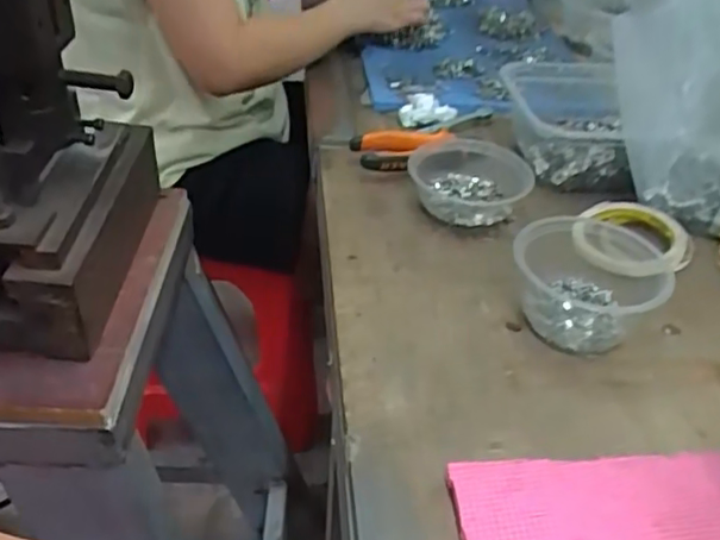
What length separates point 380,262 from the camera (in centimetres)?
59.1

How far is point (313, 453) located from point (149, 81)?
2.256 ft

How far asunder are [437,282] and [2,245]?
32.1 centimetres

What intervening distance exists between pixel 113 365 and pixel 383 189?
29.5 cm

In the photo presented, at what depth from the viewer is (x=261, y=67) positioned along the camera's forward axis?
90.8 centimetres

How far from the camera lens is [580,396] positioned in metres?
0.482

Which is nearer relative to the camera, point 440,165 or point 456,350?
point 456,350

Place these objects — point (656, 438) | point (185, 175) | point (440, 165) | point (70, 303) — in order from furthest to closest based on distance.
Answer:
point (185, 175), point (440, 165), point (70, 303), point (656, 438)

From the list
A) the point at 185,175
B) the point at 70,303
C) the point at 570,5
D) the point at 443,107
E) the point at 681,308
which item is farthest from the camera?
the point at 570,5

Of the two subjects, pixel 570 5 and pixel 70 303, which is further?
pixel 570 5

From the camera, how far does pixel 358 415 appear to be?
461mm

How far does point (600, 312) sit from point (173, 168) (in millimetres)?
586

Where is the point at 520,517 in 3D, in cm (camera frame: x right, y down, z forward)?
(9.1, 14.0, 39.1)

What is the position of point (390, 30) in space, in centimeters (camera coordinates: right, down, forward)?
(4.2, -32.1, 93.5)

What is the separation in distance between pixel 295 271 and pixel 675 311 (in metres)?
0.572

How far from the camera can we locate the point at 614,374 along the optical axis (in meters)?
0.502

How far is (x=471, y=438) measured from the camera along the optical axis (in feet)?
1.476

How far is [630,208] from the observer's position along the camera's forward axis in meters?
0.636

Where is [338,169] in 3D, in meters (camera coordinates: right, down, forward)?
(-0.021, -0.100, 0.695)

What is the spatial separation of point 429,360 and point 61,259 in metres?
0.268

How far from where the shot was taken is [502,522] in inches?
15.26

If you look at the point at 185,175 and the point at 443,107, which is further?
the point at 185,175

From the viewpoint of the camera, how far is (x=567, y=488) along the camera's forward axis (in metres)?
0.411
